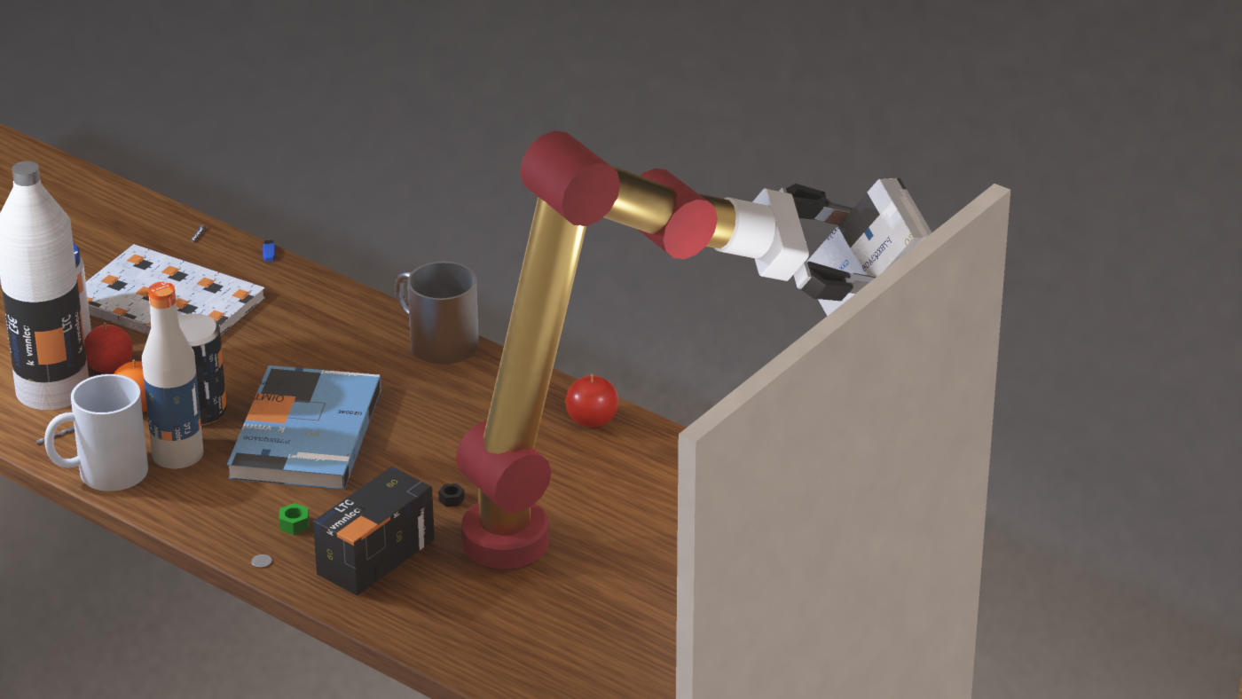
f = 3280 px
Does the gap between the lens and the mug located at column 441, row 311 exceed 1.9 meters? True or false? True.
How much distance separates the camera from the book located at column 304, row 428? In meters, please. 3.83
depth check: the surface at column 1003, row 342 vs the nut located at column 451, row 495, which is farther surface at column 1003, row 342
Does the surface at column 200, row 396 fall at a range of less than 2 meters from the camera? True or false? False.
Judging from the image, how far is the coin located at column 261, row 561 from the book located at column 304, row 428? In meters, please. 0.23
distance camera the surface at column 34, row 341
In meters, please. 3.84
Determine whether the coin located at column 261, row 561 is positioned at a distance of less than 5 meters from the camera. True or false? True.
